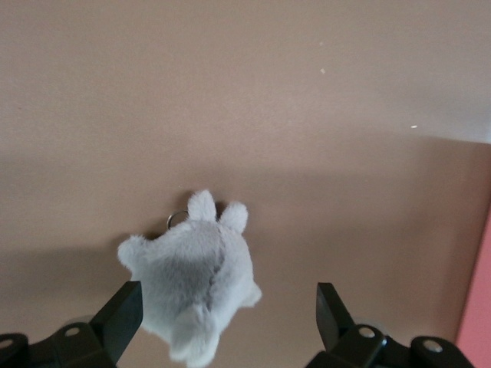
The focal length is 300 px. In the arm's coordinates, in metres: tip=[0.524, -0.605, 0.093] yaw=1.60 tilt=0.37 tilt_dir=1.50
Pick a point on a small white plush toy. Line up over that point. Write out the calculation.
Small white plush toy: pixel (196, 280)
Where the gripper would land: (211, 273)
Error right in the image ≈ -0.011 m
Error up in the image ≈ -0.003 m
Image right, in the arm's axes = (cos(yaw), sin(yaw)) = (cos(1.60), sin(1.60)) = (-0.029, 1.000)
Image up, in the arm's axes = (-sin(yaw), cos(yaw)) = (-1.000, -0.029)
Move = error right * image right + error up * image up = -0.011 * (-0.029, 1.000) + (-0.003) * (-1.000, -0.029) = (0.003, -0.011) m
Goal = tip + move = (0.524, -0.605) + (0.003, -0.011) = (0.527, -0.616) m
Distance to move = sqrt(0.003^2 + (-0.011)^2) = 0.011 m
Already lined up (within 0.02 m)? 0.011 < 0.02, so yes
